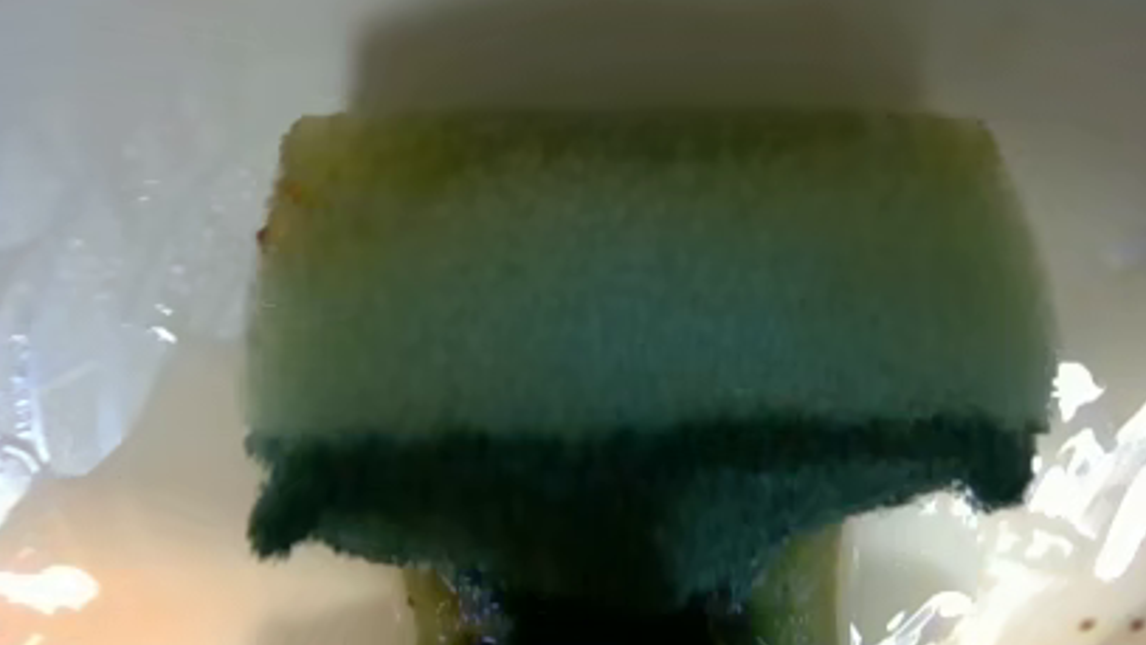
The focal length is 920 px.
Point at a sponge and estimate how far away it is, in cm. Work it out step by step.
Location: (646, 336)
Endpoints: (646, 114), (651, 610)
Apparent span = sqrt((651 - 646)^2 + (610 - 114)^2) = 496 px
Real span ≈ 4.1 cm
Distance from the camera = focal length * real span / apparent span = 920 * 4.1 / 496 = 7.6 cm
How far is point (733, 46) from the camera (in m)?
0.078
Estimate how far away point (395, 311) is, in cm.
6.9
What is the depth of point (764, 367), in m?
0.071
